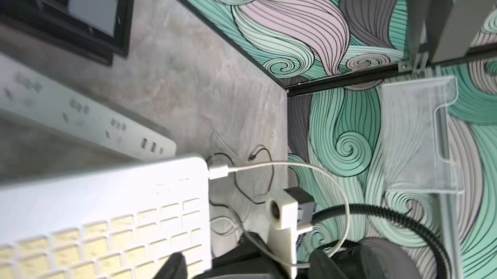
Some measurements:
For the fingers to line up with the keyboard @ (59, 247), the hand should shift 12.9 cm left.
The separation between the fingertips and the white power strip measures 22.8 cm.
Measured along the approach axis, the fingertips are short of the keyboard by 3.7 cm.
